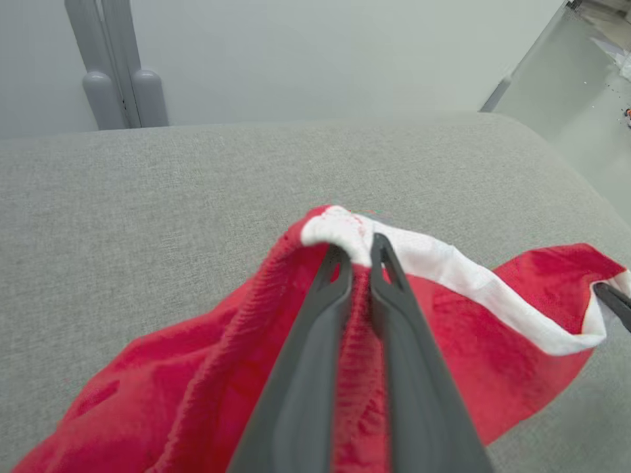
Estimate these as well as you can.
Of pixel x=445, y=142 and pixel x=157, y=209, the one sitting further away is pixel x=445, y=142.
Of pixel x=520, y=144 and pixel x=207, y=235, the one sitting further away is pixel x=520, y=144.
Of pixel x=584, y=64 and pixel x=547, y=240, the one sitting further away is pixel x=584, y=64.
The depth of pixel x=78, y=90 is 51.3 centimetres.
